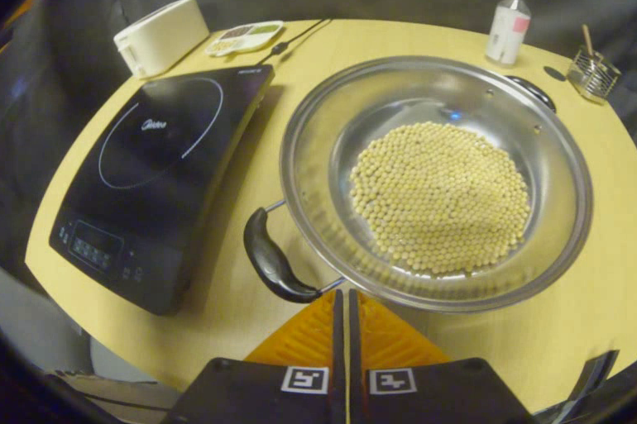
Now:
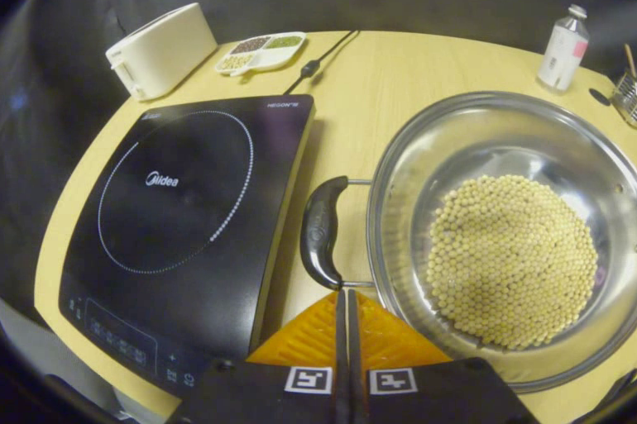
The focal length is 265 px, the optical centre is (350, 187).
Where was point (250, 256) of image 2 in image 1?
[206, 167]
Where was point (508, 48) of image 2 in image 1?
[464, 31]
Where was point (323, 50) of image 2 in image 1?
[294, 34]
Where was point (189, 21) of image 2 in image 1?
[186, 12]
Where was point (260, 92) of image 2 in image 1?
[236, 65]
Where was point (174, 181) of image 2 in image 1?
[163, 124]
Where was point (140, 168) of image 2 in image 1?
[137, 121]
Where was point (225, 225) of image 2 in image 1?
[193, 148]
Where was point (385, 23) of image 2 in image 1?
[354, 13]
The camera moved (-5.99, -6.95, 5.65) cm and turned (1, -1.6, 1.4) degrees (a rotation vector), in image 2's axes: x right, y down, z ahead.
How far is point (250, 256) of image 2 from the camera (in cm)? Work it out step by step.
Same point in image 1: (206, 167)
Lens distortion: too large to triangulate
Depth ≈ 17.2 cm
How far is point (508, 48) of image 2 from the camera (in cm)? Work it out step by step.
Same point in image 1: (464, 31)
Lens distortion: too large to triangulate
Depth ≈ 42.4 cm
